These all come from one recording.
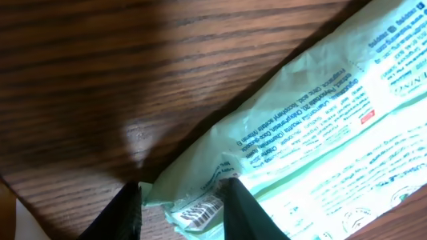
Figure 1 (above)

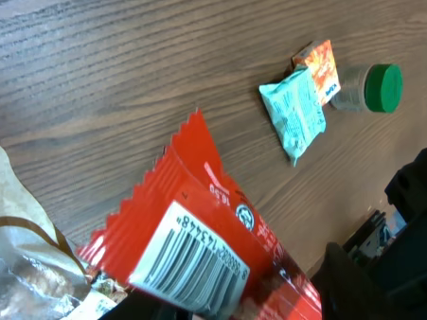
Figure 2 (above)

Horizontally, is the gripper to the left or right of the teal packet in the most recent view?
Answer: Left.
